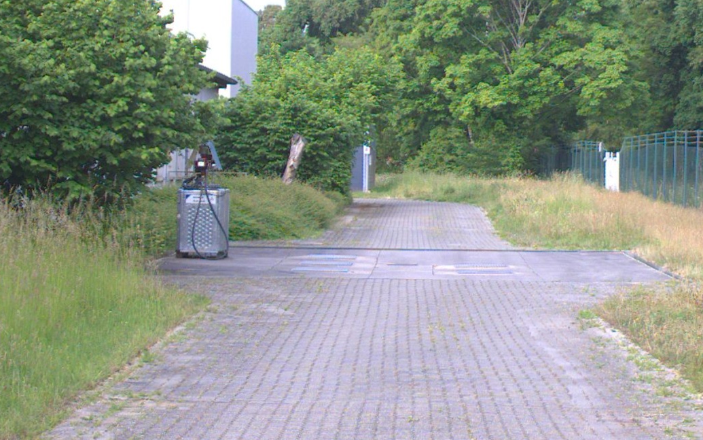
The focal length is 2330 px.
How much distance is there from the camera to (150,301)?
76.7ft

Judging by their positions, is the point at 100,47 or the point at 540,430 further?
the point at 100,47

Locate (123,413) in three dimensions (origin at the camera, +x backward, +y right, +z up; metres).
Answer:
(-15.15, -1.47, -1.24)

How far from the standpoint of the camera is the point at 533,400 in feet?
54.2

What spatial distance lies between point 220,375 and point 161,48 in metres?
13.9

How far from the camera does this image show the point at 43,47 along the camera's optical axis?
98.9 feet

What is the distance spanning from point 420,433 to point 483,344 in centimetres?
751

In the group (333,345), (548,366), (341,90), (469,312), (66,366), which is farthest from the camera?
(341,90)

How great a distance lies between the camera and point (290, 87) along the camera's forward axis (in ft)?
240

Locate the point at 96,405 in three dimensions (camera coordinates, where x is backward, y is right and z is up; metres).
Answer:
(-15.46, -1.68, -1.21)

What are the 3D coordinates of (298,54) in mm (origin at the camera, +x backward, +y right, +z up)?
(-77068, -1761, 5428)

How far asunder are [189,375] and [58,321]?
1.14 meters

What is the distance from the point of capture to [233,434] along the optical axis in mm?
14069

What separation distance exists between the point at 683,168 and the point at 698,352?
55.3 metres

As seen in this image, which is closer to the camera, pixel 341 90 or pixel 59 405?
pixel 59 405

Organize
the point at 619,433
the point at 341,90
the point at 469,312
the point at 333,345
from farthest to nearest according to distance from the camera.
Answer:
1. the point at 341,90
2. the point at 469,312
3. the point at 333,345
4. the point at 619,433

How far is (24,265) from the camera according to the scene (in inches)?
648

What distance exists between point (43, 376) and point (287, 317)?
9.64m

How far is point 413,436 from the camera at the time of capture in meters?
14.0

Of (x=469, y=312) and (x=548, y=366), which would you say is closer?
(x=548, y=366)

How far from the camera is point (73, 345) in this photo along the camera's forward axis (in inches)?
706

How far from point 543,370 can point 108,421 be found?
5385 millimetres

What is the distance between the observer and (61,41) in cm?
3200
